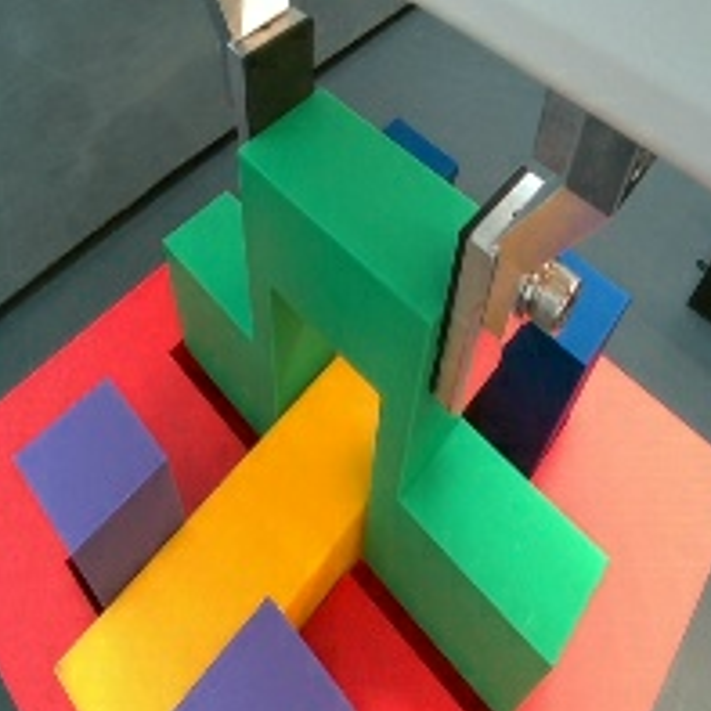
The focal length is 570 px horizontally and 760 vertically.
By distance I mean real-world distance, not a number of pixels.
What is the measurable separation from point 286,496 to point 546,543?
0.08 m

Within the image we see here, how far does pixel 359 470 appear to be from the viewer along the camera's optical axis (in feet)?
0.60

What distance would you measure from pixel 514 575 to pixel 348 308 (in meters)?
0.08

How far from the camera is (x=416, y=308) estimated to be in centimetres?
12.7

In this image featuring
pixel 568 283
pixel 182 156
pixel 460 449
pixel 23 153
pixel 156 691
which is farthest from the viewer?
pixel 182 156

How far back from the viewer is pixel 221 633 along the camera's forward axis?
15.5cm

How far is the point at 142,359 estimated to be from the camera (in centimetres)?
23.1

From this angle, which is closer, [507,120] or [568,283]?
[568,283]

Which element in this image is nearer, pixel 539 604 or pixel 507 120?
pixel 539 604

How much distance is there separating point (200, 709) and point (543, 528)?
109mm

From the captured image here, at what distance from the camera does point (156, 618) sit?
0.15 metres

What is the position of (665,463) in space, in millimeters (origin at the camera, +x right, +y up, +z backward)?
(122, -32, -227)

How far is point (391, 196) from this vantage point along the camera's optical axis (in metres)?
0.15

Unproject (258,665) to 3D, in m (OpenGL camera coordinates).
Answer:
(-0.022, -0.053, -0.126)

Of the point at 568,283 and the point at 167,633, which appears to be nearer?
the point at 568,283

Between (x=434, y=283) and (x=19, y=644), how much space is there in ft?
0.52

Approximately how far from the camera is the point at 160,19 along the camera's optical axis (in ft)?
1.15

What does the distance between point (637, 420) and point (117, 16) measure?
12.75 inches

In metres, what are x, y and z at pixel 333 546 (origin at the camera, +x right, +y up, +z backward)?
(-0.007, -0.044, -0.171)

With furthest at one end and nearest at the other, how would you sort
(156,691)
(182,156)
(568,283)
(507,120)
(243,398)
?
(507,120), (182,156), (243,398), (156,691), (568,283)

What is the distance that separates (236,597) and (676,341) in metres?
0.28

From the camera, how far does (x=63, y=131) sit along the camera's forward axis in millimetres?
317

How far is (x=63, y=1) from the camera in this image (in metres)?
0.32
